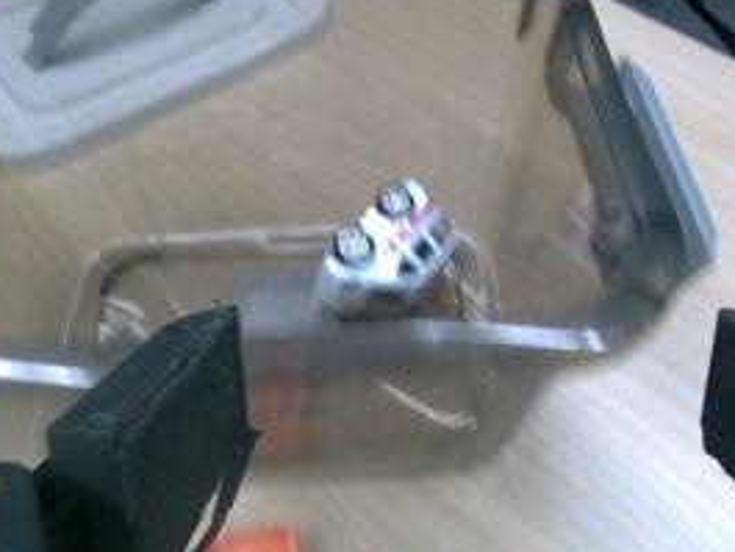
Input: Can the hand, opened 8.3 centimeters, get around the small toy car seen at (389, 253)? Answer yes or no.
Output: Yes.
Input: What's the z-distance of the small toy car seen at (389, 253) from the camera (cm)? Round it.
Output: The small toy car seen at (389, 253) sits about 24 centimeters away.
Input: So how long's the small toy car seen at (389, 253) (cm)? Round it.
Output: Around 6 centimeters, longest side.
